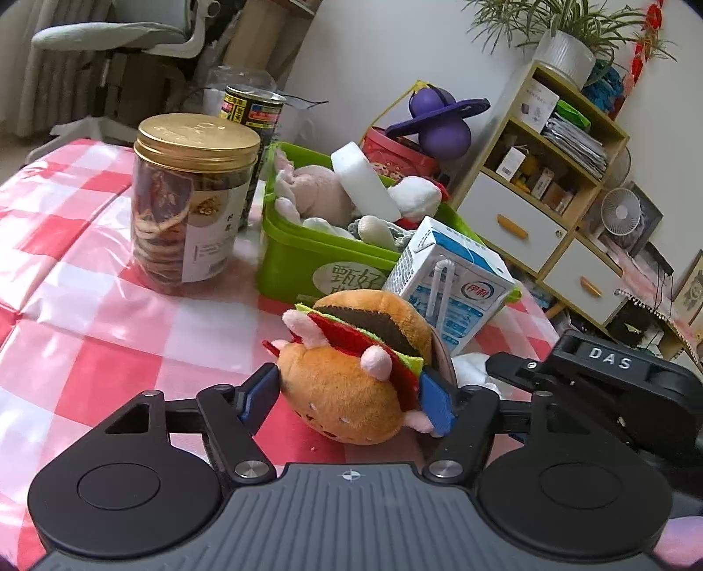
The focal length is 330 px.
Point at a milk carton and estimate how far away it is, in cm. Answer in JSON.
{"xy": [440, 262], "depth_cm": 17.9}
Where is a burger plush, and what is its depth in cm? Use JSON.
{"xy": [357, 353], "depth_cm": 13.6}
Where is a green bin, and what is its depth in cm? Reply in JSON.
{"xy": [306, 264], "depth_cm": 22.2}
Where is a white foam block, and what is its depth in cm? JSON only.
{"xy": [360, 179], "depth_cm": 27.3}
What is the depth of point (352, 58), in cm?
100.4
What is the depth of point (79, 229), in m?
0.202
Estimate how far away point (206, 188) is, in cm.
16.6
